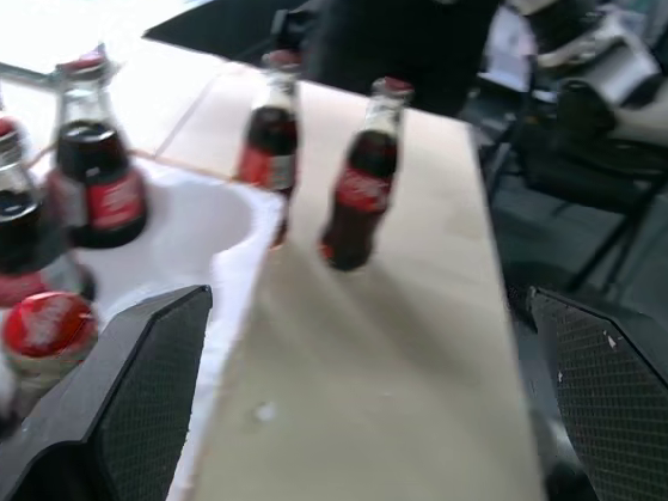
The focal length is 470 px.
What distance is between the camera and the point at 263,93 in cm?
37.0

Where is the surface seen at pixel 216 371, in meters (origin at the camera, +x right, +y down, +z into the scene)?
(-0.058, 0.060, 0.231)

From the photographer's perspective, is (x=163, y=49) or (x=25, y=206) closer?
(x=25, y=206)

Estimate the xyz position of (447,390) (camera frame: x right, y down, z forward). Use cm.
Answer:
(8.9, 11.1, 36.9)

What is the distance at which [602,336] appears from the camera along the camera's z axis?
77 mm

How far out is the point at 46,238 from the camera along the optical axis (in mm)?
236

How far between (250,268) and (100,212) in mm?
104

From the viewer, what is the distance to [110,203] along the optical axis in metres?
0.300

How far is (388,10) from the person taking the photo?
2.886 feet

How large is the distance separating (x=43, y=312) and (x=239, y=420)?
7.63 inches

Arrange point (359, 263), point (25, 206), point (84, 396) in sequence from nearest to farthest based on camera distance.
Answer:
point (84, 396)
point (25, 206)
point (359, 263)

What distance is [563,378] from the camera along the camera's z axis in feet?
0.287

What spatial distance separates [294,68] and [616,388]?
1.084 feet

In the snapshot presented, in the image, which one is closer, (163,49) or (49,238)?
(49,238)

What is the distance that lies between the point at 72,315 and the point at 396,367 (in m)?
0.273

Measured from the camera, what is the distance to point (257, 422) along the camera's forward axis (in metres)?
0.312

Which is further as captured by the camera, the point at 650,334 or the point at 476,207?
the point at 476,207

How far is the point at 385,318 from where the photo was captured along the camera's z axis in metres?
0.411

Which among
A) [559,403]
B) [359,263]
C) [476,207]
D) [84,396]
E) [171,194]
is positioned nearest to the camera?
[84,396]

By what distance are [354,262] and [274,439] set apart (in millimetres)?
182

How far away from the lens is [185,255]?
0.320 meters

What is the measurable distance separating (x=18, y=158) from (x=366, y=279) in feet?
0.975

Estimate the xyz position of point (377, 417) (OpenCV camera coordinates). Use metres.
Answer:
(0.031, 0.121, 0.336)
